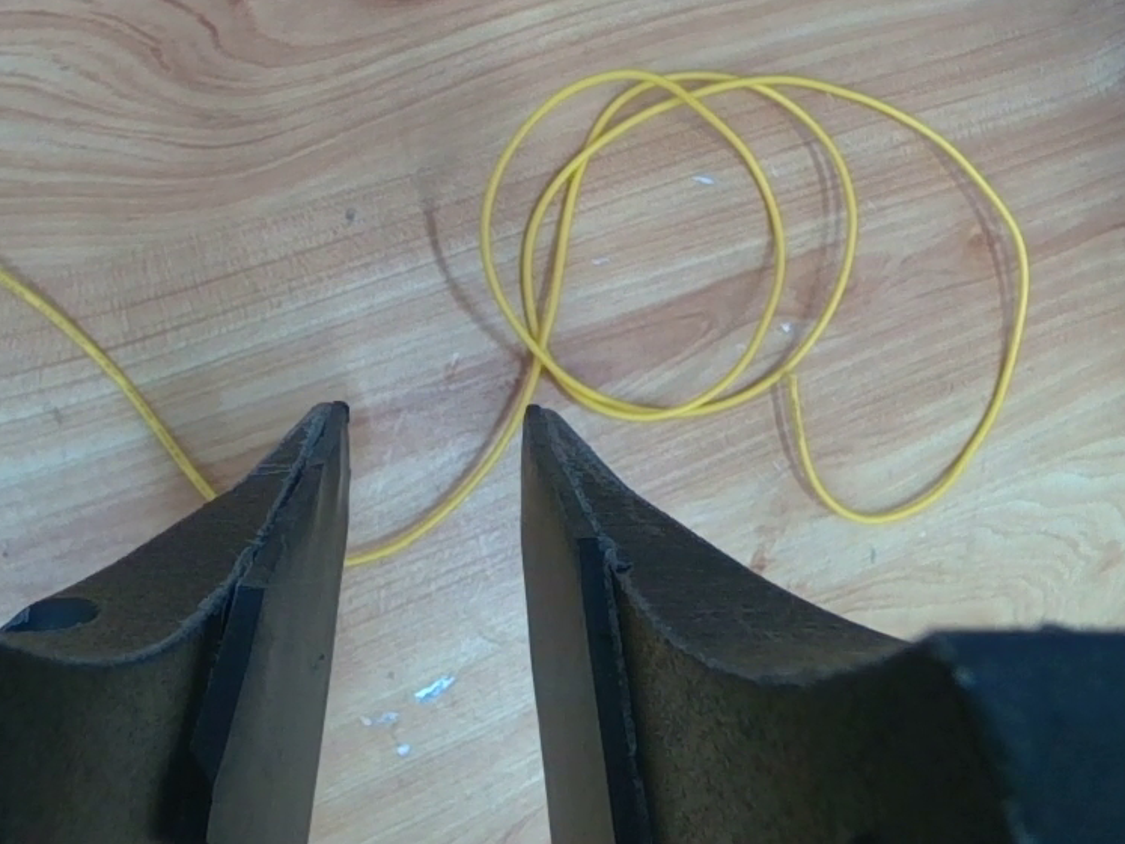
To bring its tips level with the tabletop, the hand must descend six centimetres.
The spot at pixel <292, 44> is zero centimetres above the tabletop.
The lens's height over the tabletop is twenty centimetres.
